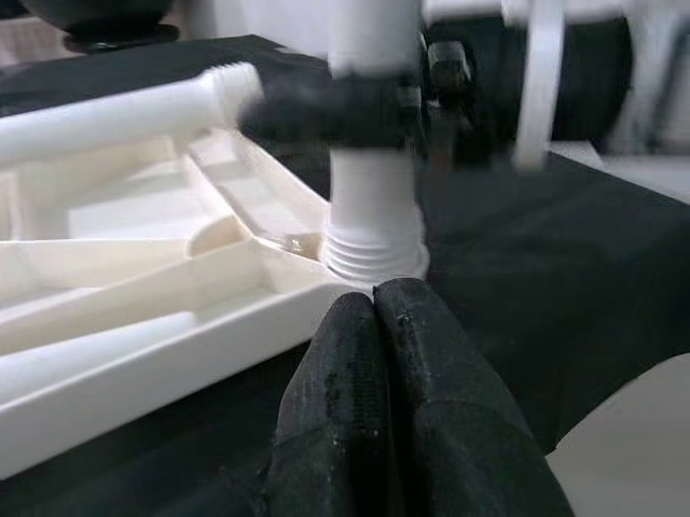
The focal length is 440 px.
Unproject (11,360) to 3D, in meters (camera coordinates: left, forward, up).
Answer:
(0.141, 0.180, -0.042)

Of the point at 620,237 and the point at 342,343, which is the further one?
the point at 620,237

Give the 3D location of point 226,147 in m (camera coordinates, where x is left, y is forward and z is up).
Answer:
(0.122, 0.429, 0.112)

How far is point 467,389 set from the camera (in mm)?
61

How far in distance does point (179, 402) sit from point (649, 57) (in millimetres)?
226

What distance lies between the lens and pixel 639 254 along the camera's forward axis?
0.323 metres

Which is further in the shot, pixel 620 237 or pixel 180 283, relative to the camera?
pixel 620 237

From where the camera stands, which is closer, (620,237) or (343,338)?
(343,338)

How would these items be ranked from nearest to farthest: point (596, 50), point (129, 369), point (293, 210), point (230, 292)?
point (596, 50), point (129, 369), point (230, 292), point (293, 210)

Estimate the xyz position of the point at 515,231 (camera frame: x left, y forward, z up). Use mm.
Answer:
(-131, 347, 23)

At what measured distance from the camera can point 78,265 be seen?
257 mm

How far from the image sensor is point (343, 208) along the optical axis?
0.213 metres

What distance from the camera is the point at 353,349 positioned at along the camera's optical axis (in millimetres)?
71

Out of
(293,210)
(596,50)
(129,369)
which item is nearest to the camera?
(596,50)

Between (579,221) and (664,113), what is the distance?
240mm

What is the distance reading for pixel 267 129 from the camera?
17.6 cm

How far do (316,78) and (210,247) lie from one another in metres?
0.131

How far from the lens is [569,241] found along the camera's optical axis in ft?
1.100

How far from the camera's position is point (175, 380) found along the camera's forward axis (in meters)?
0.198

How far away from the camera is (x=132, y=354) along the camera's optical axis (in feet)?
0.595

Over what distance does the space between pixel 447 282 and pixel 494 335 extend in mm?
51

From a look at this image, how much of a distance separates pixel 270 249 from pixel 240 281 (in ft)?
0.091
